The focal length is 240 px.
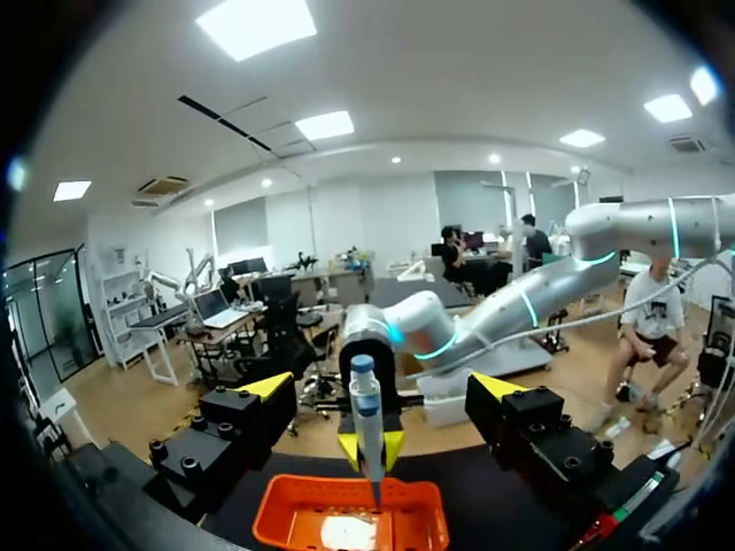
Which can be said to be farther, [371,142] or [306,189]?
[306,189]

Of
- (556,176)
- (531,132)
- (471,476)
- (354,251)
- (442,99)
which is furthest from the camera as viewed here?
(556,176)

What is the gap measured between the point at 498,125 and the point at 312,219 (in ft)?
12.887

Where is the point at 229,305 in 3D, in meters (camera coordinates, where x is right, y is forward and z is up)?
(-1.391, 1.953, -0.175)

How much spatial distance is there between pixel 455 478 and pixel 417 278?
2.151 meters

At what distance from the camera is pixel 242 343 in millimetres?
2160

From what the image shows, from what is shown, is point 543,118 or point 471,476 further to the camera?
point 543,118

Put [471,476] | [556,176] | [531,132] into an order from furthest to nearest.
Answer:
[556,176], [531,132], [471,476]

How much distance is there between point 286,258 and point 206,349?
386.3 centimetres

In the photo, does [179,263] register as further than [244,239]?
No

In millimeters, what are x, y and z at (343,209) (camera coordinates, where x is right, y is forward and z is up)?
(-722, 4795, 1592)

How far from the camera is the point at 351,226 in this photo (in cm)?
485.3

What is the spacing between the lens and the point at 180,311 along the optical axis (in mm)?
2236

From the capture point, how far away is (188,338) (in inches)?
53.76

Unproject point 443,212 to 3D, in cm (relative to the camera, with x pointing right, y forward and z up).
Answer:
(137.0, 488.5, 157.2)

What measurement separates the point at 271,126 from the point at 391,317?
2.709 m

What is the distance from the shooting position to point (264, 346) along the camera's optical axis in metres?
2.493

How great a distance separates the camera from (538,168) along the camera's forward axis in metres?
3.990

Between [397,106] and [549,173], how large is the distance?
4.565 meters

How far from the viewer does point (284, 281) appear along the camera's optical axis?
3.478 m

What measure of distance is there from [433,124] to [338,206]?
273.1cm

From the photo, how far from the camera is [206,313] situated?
1.650 m

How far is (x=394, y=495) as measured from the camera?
31.7cm
